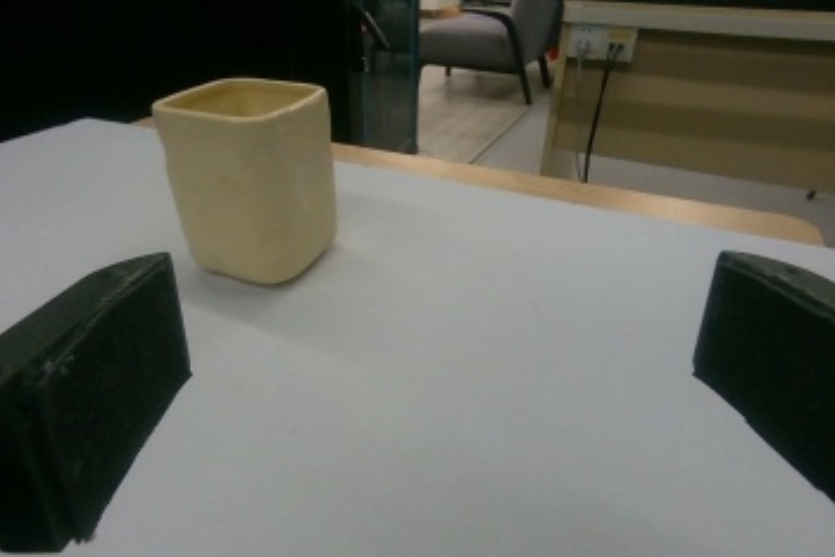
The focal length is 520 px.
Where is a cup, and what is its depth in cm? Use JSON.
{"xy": [241, 127], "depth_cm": 27.3}
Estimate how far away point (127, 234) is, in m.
0.400
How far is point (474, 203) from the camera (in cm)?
44.8
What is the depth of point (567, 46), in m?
1.464
